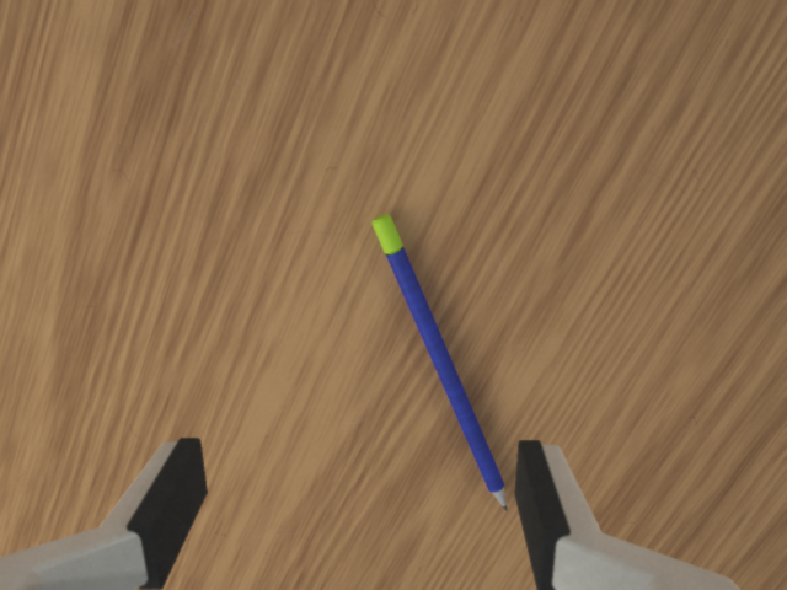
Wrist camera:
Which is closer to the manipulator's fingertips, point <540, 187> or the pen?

The pen sits closer.

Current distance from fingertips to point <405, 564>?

0.155 meters from the fingertips.

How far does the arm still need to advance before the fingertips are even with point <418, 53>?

Point <418, 53>: 0.100 meters.

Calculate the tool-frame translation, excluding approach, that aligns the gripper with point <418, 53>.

0.014 meters to the right and 0.090 meters up, then it's aligned.

